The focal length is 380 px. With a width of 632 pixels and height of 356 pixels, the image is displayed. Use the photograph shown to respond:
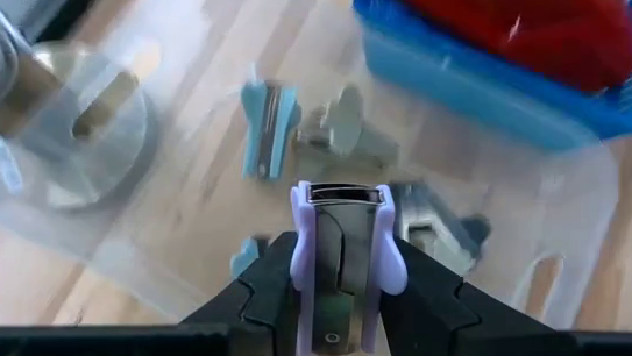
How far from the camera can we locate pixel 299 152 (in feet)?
0.711

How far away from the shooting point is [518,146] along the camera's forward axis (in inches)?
9.07

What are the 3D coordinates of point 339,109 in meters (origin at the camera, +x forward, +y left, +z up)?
(0.186, -0.011, 0.033)

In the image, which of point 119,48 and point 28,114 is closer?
point 28,114

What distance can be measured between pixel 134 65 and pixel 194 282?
0.495ft

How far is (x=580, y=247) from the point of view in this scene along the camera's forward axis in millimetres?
212

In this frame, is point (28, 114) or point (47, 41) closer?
point (28, 114)

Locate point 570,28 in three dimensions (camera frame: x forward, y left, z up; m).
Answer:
(0.182, -0.119, 0.070)

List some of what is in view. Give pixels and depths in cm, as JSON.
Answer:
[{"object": "small lilac-handled metal staple remover", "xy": [343, 264], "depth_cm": 9.0}]

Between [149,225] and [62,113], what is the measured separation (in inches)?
2.86

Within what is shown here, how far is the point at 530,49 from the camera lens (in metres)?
0.194

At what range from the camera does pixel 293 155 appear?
218mm

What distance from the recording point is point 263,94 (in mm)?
205

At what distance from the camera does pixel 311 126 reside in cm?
21.7

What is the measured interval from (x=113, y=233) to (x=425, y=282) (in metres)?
0.191

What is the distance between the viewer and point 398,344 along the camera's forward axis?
0.084 metres

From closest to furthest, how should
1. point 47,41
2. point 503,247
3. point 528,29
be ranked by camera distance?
point 528,29 < point 503,247 < point 47,41

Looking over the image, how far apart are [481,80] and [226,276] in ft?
0.540
